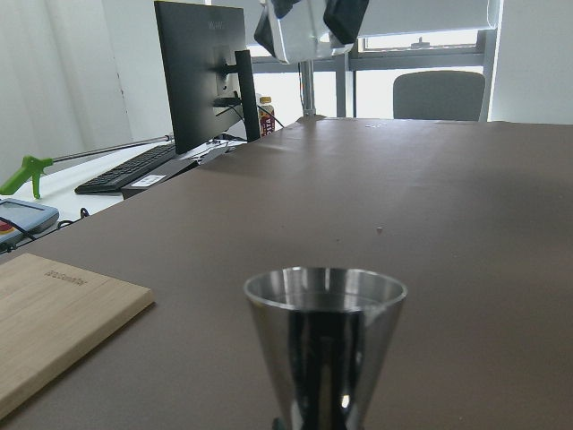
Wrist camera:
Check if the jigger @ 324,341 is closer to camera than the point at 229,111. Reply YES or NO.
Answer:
YES.
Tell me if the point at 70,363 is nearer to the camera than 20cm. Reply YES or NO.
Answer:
NO.
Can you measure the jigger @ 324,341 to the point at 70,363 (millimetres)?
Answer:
Approx. 368mm.
